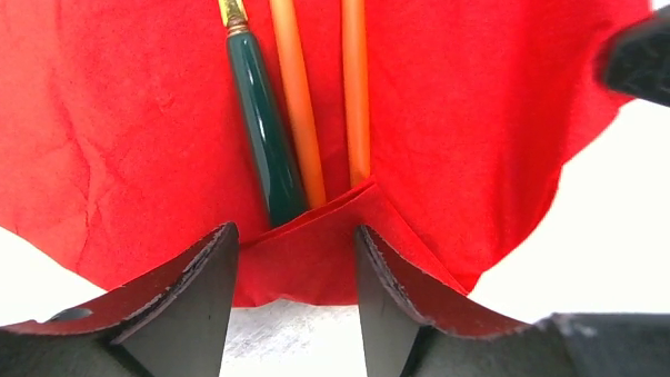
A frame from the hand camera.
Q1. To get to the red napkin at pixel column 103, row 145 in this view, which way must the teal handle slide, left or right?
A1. left

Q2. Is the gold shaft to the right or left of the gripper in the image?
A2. left

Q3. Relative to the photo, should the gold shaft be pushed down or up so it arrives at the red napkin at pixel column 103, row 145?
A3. down

